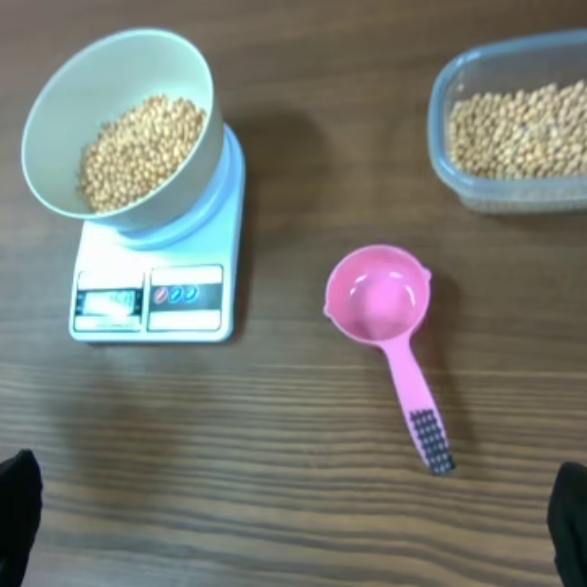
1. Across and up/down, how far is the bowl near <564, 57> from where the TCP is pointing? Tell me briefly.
Just 0.185 metres to the right and 0.068 metres up.
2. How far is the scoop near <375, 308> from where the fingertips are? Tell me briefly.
0.309 metres.
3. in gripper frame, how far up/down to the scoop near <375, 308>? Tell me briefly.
Move the gripper 0.105 metres down.
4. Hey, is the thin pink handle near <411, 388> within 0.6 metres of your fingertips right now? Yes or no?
yes
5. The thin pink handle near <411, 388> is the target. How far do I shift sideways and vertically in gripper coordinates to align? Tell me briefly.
Shift 0.075 metres to the right and 0.133 metres down.
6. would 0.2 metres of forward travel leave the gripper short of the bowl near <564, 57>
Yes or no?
yes
